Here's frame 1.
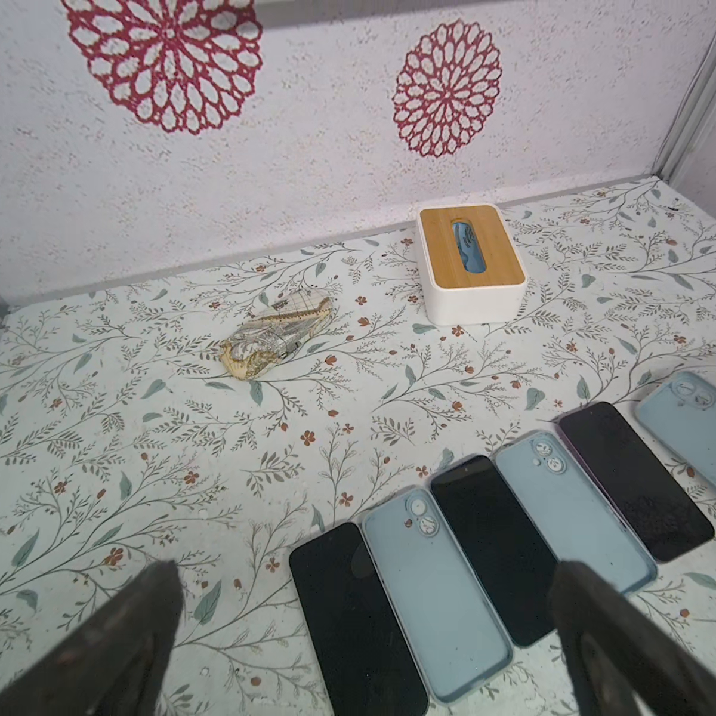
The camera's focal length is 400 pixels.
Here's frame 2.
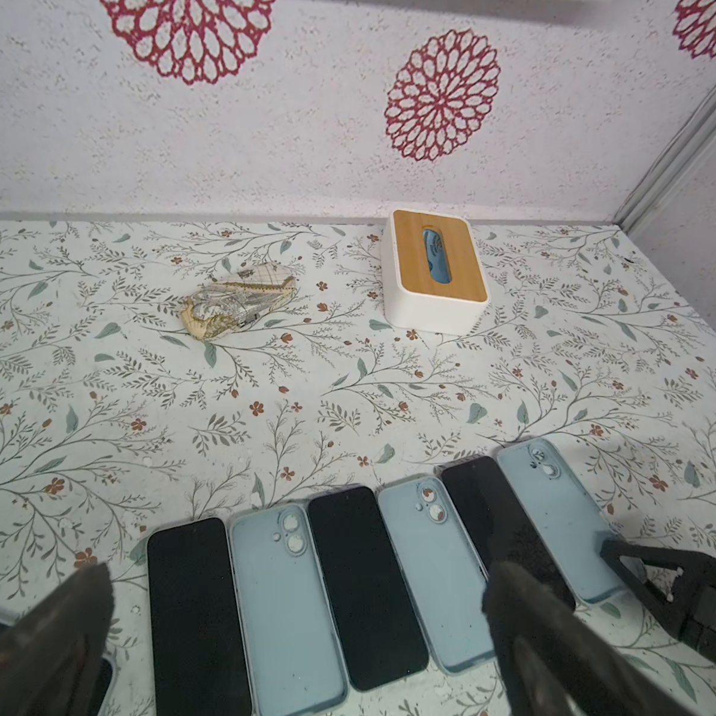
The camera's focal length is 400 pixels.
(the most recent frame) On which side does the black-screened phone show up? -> left
